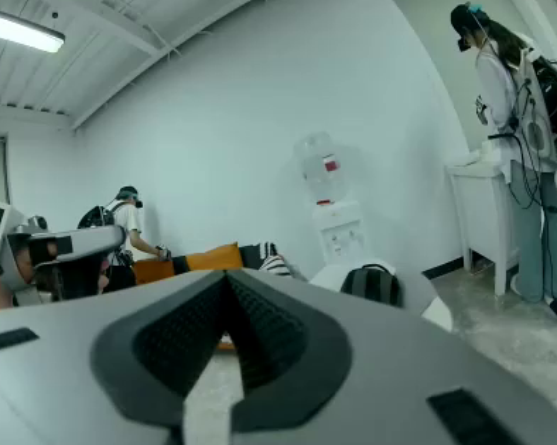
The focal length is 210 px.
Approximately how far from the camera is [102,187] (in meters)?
2.169

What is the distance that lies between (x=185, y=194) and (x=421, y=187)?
6.517 feet

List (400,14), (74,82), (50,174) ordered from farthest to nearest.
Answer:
(50,174) > (74,82) > (400,14)

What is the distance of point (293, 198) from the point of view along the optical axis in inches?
66.92

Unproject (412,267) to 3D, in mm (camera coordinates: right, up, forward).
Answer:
(1036, -385, 1645)

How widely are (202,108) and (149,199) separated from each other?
1.158m

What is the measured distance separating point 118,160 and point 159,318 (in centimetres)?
280.3

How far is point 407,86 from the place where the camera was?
1.325 meters

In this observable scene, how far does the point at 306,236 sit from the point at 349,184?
1.712 ft

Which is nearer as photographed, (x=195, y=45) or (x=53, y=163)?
(x=195, y=45)

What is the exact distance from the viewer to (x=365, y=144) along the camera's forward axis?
1.501 m

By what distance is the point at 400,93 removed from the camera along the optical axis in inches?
53.21

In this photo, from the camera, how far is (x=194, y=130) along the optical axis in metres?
1.736

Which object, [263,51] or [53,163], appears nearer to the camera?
[263,51]

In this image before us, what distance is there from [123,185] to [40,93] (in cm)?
162.2

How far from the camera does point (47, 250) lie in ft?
0.462

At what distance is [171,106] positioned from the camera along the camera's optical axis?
1.723 meters

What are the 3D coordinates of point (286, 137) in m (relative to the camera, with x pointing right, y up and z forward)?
(0.079, 0.657, 1.598)

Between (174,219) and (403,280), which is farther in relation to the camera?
(174,219)

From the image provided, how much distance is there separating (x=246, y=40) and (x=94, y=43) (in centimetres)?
154.6

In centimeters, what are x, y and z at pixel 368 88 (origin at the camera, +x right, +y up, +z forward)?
(72.8, 95.0, 138.4)

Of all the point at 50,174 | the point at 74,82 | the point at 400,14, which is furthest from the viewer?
the point at 50,174

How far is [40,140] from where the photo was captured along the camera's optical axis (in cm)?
151.3
